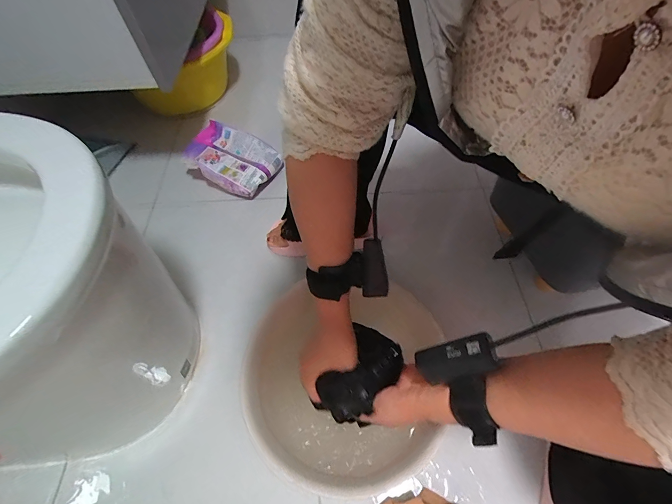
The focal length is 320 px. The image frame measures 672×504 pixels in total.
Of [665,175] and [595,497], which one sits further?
[595,497]

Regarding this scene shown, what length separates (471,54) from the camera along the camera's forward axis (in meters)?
0.202

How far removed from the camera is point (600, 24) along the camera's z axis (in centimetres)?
14.1

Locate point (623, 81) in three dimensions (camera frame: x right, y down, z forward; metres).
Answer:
(0.135, -0.080, 0.151)

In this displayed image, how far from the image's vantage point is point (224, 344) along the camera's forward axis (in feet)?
2.027

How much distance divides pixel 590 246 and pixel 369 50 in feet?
1.628

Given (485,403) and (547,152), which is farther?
(485,403)

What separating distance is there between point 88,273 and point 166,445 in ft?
1.329

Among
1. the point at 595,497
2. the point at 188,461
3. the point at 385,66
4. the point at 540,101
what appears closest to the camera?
the point at 540,101

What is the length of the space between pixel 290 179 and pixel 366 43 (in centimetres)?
14.4

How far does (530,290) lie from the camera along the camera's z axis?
2.144 feet

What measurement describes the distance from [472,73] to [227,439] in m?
0.603

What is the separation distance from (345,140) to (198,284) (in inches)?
21.10

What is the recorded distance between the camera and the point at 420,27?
0.178 metres

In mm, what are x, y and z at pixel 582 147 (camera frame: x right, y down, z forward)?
(137, -58, 178)

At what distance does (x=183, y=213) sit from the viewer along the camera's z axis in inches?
30.34

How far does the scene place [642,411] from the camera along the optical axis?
207mm

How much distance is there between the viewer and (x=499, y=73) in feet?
0.633

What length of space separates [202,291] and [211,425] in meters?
0.265

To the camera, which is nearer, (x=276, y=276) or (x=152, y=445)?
(x=152, y=445)

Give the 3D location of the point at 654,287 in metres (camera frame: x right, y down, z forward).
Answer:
(0.140, 0.016, 0.141)

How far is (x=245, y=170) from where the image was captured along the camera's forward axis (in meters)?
0.752

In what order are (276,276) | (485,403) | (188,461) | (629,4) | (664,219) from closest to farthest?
1. (629,4)
2. (664,219)
3. (485,403)
4. (188,461)
5. (276,276)
